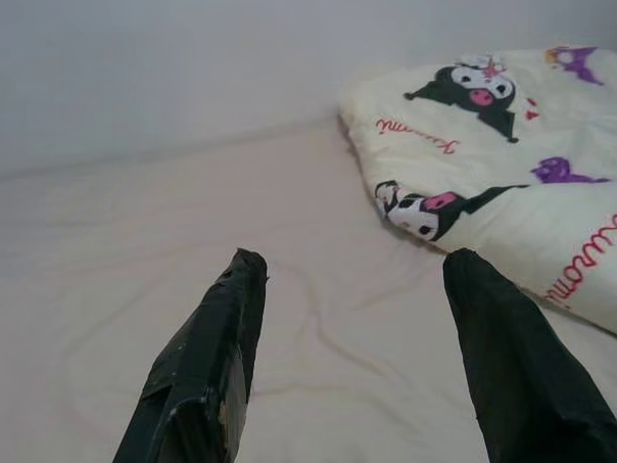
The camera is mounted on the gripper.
Tell me the distance from the camera to the surface at column 615, row 151. I need it in cm. Answer: 67.4 centimeters
For this image, determine the depth of the surface at column 17, row 194. I need it in cm. Answer: 86.6 centimeters
So how far is the surface at column 17, row 194 from the surface at column 400, row 56 (cm)? Answer: 85.9 centimeters
Checking: how far is the surface at column 400, row 56 from my camera right now (cm)? Answer: 89.0 centimeters
What's the camera depth reading for the surface at column 340, row 130 (cm)? Answer: 91.1 centimeters
